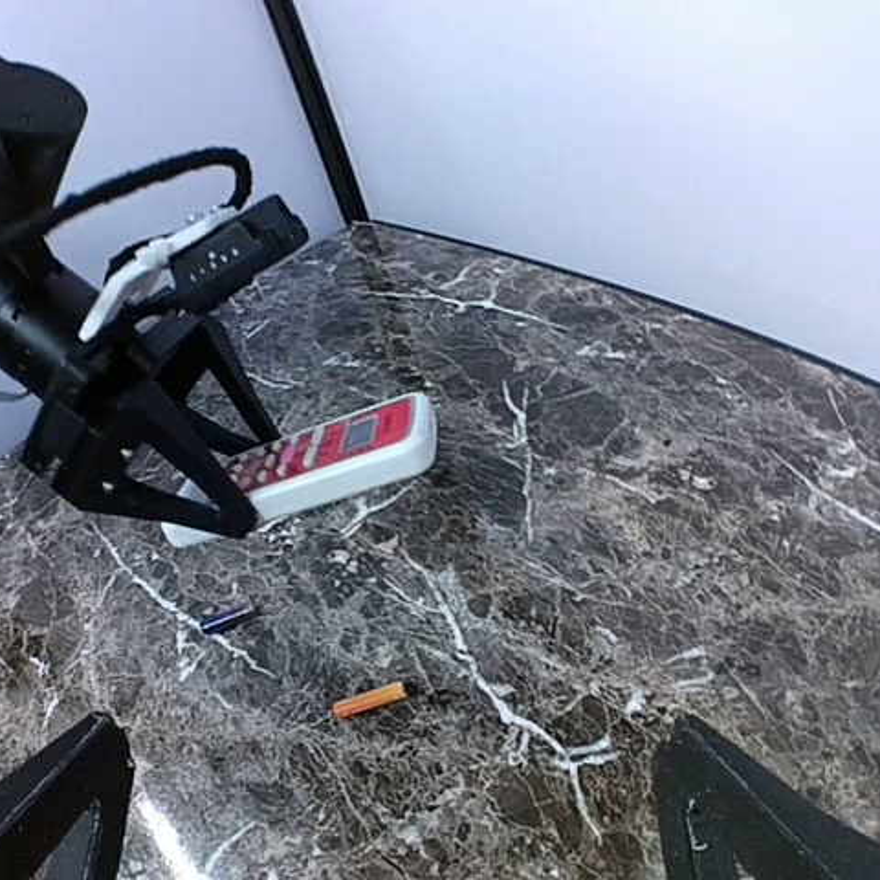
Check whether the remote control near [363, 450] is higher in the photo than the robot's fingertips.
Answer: yes
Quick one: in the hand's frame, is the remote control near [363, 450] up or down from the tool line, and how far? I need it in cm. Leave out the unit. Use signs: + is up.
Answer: -2.6
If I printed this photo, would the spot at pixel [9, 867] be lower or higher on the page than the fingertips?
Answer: lower
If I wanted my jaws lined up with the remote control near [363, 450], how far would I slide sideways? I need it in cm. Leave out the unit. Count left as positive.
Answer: 1.3
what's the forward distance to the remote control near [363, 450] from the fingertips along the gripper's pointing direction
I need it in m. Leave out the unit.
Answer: 0.166
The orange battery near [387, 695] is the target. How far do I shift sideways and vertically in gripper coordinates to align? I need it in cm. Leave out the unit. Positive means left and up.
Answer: 0.4, -18.9
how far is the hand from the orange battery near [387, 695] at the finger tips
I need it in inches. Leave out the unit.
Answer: 10.3
